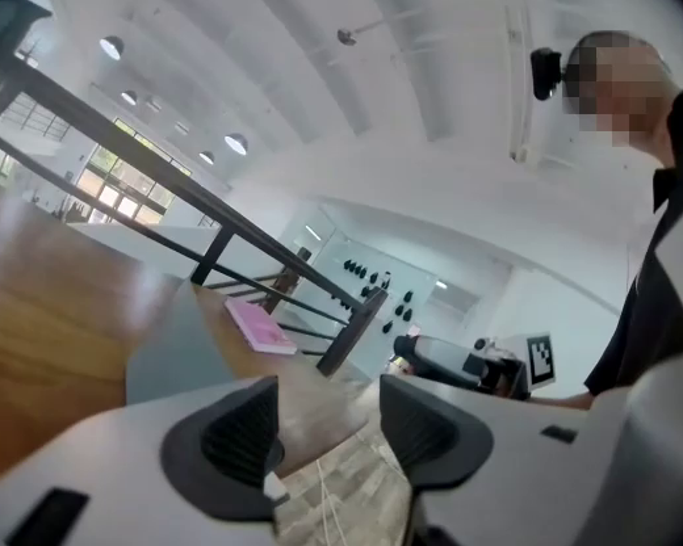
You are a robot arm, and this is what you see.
Compute the depth of the spot at pixel <393, 313> in camera coordinates. In feet, please. Round it. Use a full sentence.
=> From where the picture was taken, the spot at pixel <393, 313> is about 13 feet away.
Please determine how far apart the spot at pixel <499, 223> and the spot at pixel <218, 150> are. In feet, please. Round it. Use a full sentence.
=> A straight line from the spot at pixel <499, 223> to the spot at pixel <218, 150> would be 22 feet long.
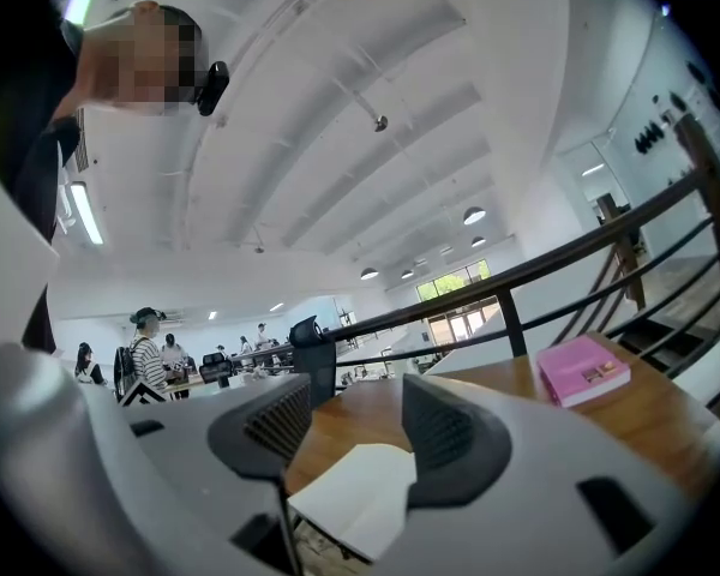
Compute the depth of the spot at pixel <367, 219> in camera coordinates. In feet, please. Round it. Use a full sentence.
=> From where the picture was taken, the spot at pixel <367, 219> is about 16 feet away.
Please determine how far apart the spot at pixel <441, 137> and the spot at pixel <401, 219> are. In feet, please. Round it. Use a full sentence.
=> A straight line from the spot at pixel <441, 137> to the spot at pixel <401, 219> would be 8 feet long.
